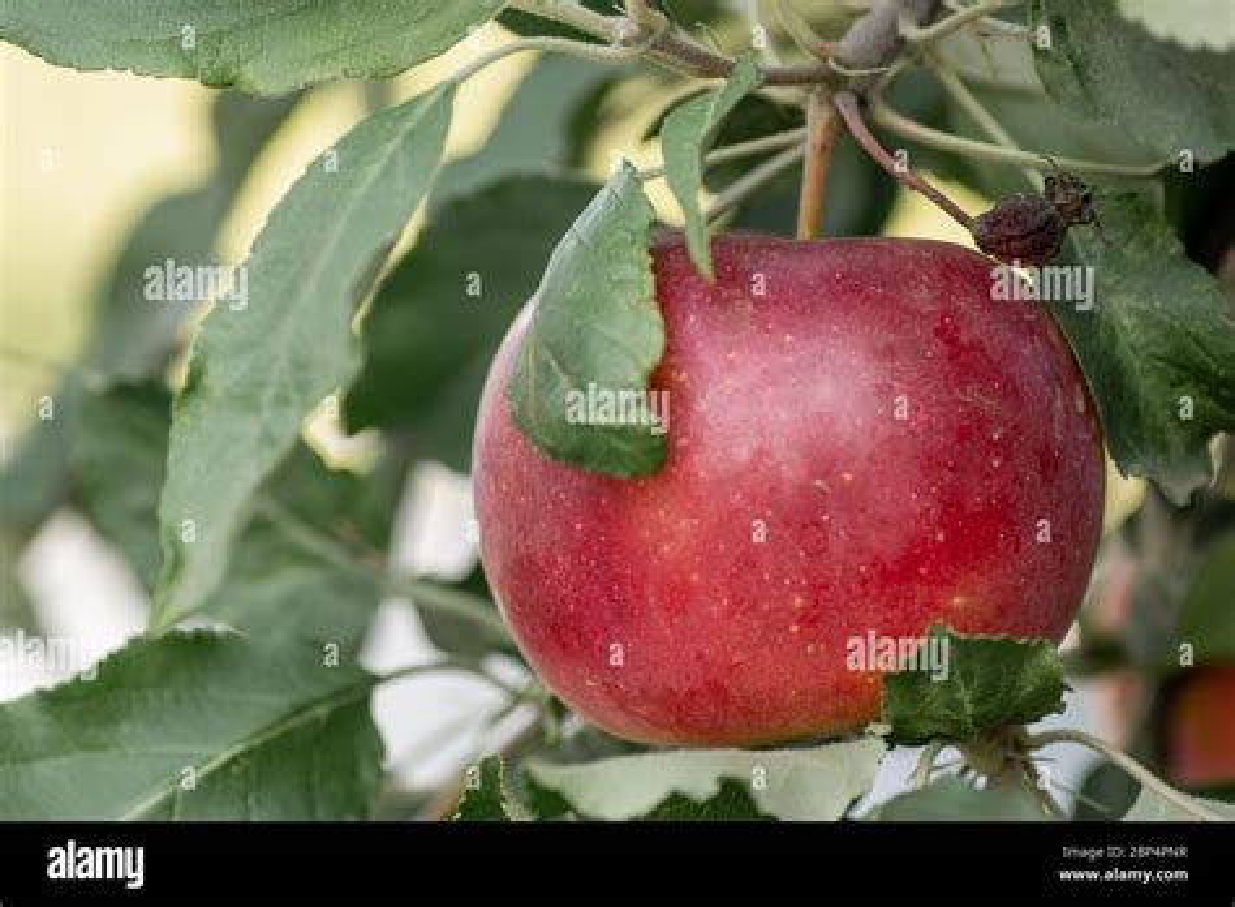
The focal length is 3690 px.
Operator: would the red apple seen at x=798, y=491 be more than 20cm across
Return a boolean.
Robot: False
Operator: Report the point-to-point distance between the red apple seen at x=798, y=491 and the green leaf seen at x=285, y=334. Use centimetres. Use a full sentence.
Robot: The Euclidean distance from the red apple seen at x=798, y=491 to the green leaf seen at x=285, y=334 measures 6.7cm.
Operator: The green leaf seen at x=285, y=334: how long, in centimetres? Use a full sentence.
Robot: At its longest, the green leaf seen at x=285, y=334 measures roughly 7.6cm.
